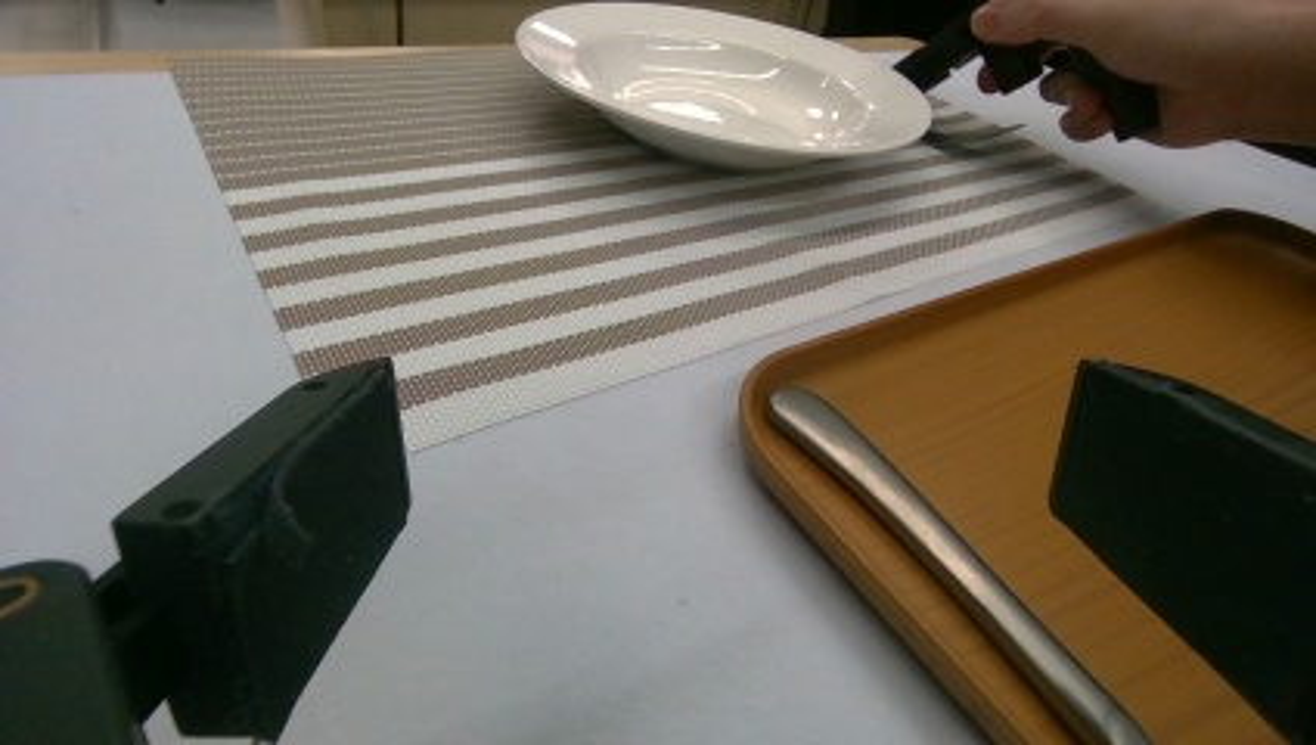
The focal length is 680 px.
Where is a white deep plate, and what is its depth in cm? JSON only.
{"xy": [727, 88], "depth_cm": 39.9}
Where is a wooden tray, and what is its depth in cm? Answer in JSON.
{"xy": [1187, 302], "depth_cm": 29.3}
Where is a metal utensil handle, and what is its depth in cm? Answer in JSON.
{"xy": [805, 417], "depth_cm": 18.8}
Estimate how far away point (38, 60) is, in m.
0.353
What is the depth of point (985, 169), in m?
0.391
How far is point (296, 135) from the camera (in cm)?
29.0
